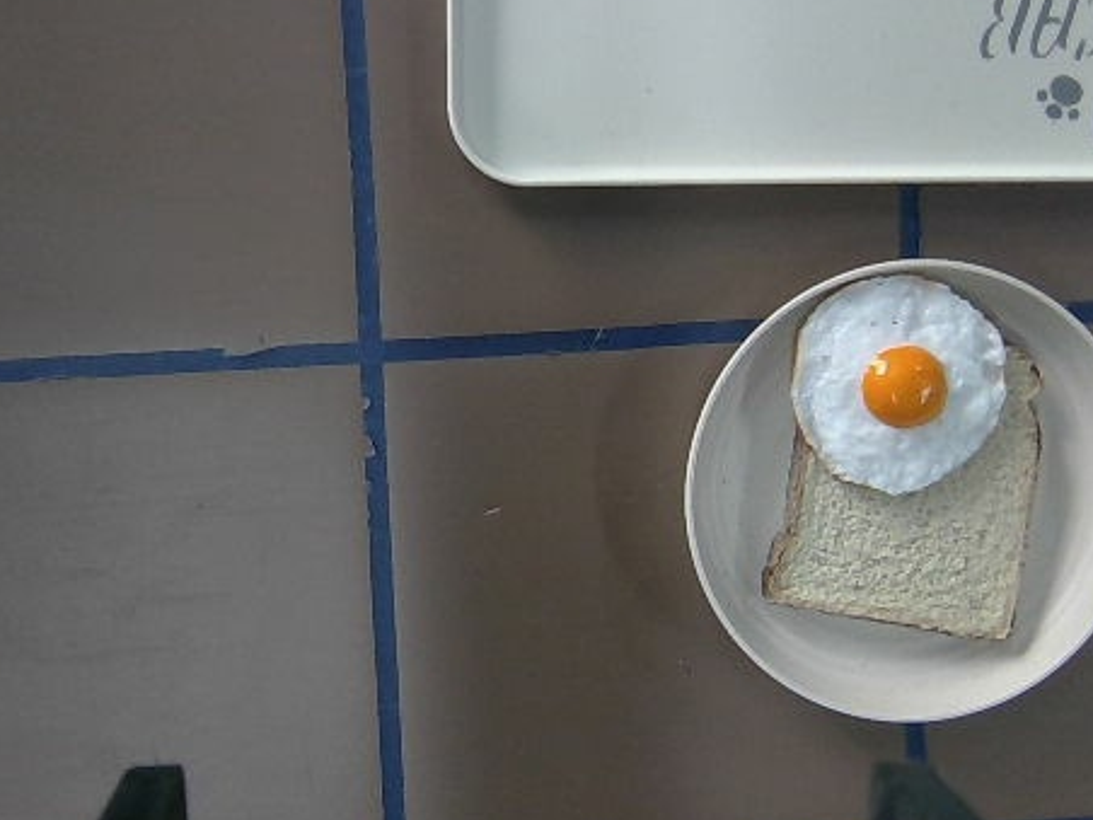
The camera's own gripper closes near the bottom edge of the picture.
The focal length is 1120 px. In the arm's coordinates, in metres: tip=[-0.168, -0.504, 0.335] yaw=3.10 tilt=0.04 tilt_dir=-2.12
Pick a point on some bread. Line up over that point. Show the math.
Bread: at (927, 557)
Where the gripper would land: (446, 464)
Gap right in the picture ≈ 0.209 m
Gap up in the picture ≈ -0.039 m
Picture right, in the arm's axes = (cos(yaw), sin(yaw)) = (cos(3.10), sin(3.10)) = (-0.999, 0.042)
Picture up, in the arm's axes = (-sin(yaw), cos(yaw)) = (-0.042, -0.999)
Move = gap right × picture right + gap up × picture up = 0.209 × (-0.999, 0.042) + (-0.039) × (-0.042, -0.999) = (-0.207, 0.048) m
Target = tip + move = (-0.168, -0.504) + (-0.207, 0.048) = (-0.375, -0.456) m
Length of the move = √((-0.207)² + 0.048²) = 0.212 m
Lined up to begin with (within 0.02 m)? 0.212 ≥ 0.02, so no
